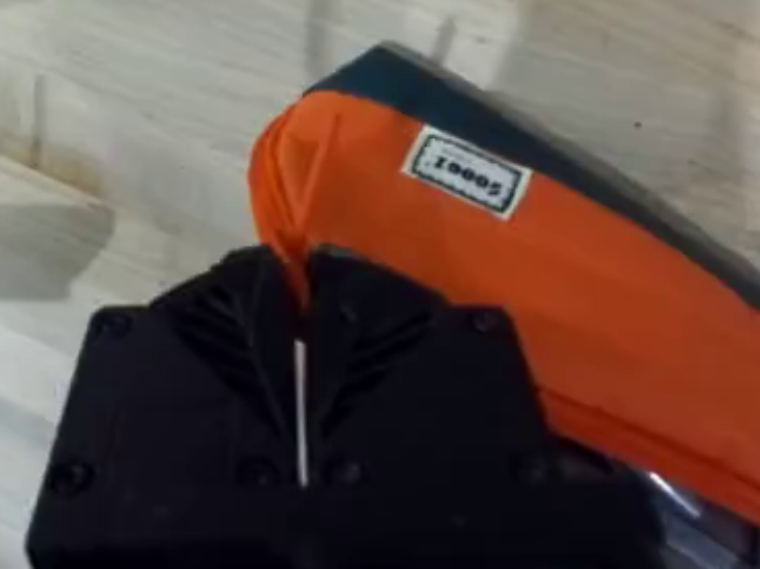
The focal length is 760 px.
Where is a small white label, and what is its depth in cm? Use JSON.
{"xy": [448, 162], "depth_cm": 23.7}
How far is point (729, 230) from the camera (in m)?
0.264
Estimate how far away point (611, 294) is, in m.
0.214
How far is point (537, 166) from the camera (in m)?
0.259
